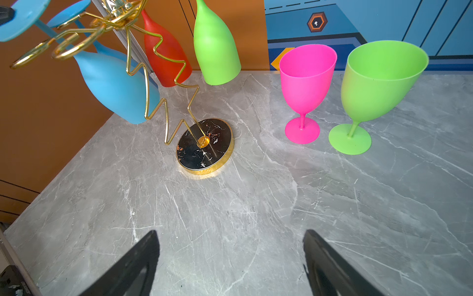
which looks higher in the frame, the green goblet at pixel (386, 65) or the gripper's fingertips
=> the green goblet at pixel (386, 65)
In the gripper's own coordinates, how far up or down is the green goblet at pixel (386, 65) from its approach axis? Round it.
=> 7 centimetres up
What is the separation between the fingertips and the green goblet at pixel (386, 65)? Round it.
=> 33 centimetres
